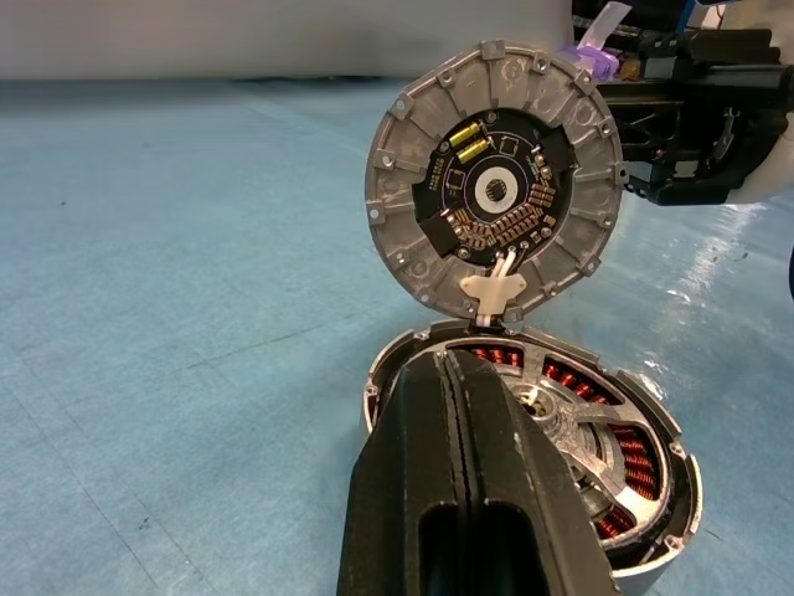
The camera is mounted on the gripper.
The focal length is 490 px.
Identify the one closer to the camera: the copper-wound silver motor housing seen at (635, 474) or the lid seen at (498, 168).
copper-wound silver motor housing
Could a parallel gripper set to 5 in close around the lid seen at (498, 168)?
yes
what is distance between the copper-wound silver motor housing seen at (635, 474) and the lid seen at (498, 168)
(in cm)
10.3
